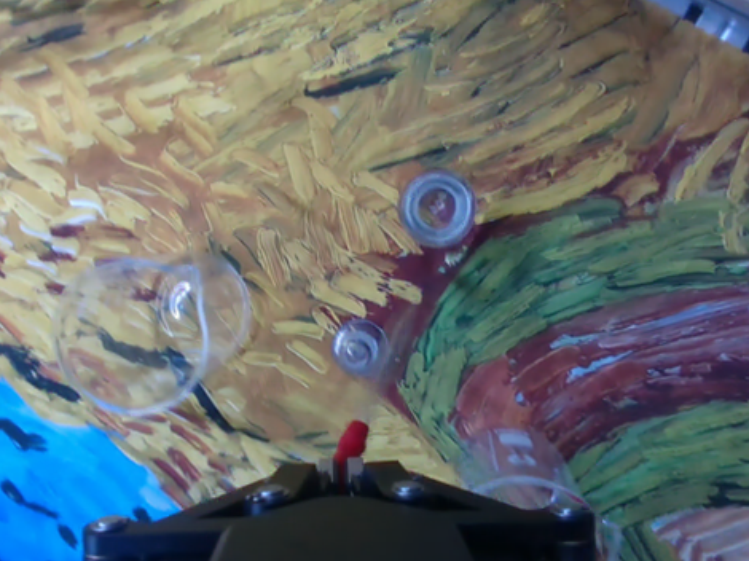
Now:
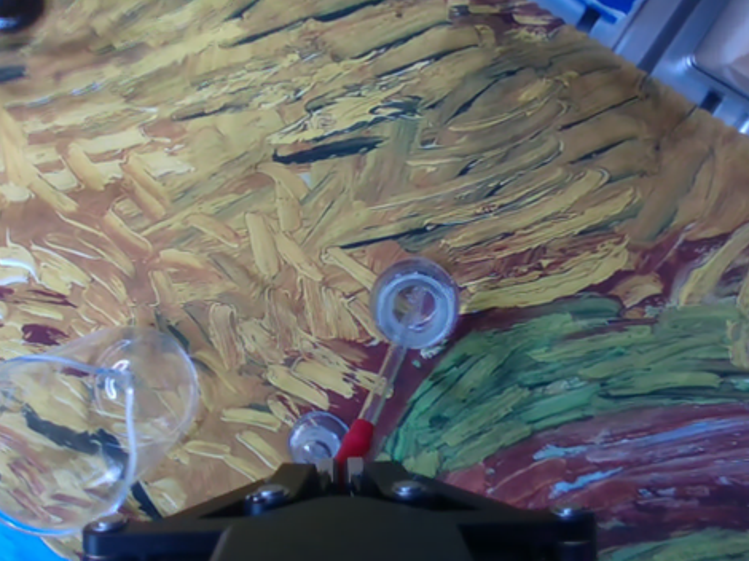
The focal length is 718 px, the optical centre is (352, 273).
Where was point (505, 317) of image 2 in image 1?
[520, 223]
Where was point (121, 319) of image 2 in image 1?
[180, 247]
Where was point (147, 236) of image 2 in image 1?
[198, 172]
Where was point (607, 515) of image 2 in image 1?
[619, 395]
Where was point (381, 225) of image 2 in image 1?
[404, 147]
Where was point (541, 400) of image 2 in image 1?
[555, 296]
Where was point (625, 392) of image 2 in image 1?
[630, 283]
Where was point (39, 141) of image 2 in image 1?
[98, 92]
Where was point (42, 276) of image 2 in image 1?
[109, 214]
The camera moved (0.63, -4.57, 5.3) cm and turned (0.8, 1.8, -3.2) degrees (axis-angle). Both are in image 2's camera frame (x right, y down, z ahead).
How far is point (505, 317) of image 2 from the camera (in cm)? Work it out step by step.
Same point in image 1: (520, 223)
Lens distortion: small
With the camera's turn undone = (520, 223) rotated by (-0.8, -1.8, 3.2) degrees = (498, 242)
Parallax in y = 242 − 317 = -75 px
Pixels from centre = 242 − 273 = -31 px
Depth = (focal length × move down − pixels from centre × move ahead) / parallax = (718 × (-4.57) − (-31) × 5.3) / (-75) = (-3281.26 − (-164.3)) / (-75) = -3116.96 / (-75) = 41.6 cm
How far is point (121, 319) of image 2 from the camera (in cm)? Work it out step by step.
Same point in image 1: (180, 247)
Lens distortion: small
With the camera's turn undone = (180, 247) rotated by (-0.8, -1.8, 3.2) degrees = (158, 247)
Parallax in y = 247 − 319 = -72 px
Pixels from centre = 247 − 273 = -26 px
Depth = (focal length × move down − pixels from centre × move ahead) / parallax = (718 × (-4.57) − (-26) × 5.3) / (-72) = (-3281.26 − (-137.8)) / (-72) = -3143.46 / (-72) = 43.7 cm
